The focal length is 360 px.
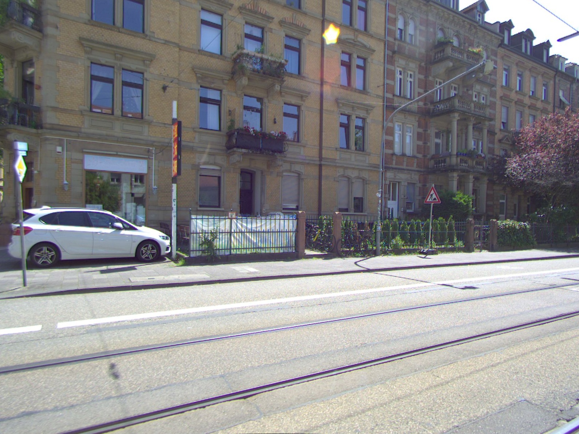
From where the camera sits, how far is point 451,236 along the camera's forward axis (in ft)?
59.5

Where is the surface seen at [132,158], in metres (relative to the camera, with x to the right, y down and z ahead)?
(-6.82, -2.43, 15.33)

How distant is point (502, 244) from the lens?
19.7 m

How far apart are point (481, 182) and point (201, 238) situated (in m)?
22.0

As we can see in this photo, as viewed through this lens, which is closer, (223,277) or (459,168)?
(223,277)

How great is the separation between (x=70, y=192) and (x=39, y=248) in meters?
5.67

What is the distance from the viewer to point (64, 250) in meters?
9.62

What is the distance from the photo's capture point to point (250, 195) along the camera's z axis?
65.1 feet

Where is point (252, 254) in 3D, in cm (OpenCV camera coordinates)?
(-124, 120, 1187)

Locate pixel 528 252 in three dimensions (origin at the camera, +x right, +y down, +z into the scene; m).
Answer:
(11.30, 1.61, 17.15)

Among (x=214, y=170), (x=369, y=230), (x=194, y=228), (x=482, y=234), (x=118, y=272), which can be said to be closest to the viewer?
(x=118, y=272)

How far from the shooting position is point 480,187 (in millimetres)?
25539

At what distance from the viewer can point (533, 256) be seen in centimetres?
1587

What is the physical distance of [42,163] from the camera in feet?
44.8

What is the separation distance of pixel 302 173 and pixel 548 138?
17.0 m

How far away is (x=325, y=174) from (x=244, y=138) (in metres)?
5.74

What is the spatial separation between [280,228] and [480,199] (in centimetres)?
1906

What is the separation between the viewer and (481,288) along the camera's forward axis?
788 centimetres

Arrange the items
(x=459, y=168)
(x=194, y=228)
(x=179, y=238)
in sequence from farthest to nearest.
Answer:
(x=459, y=168)
(x=179, y=238)
(x=194, y=228)

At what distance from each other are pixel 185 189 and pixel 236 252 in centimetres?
641

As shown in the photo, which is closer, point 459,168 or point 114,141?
point 114,141

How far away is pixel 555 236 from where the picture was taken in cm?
2294

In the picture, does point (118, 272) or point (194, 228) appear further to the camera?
point (194, 228)
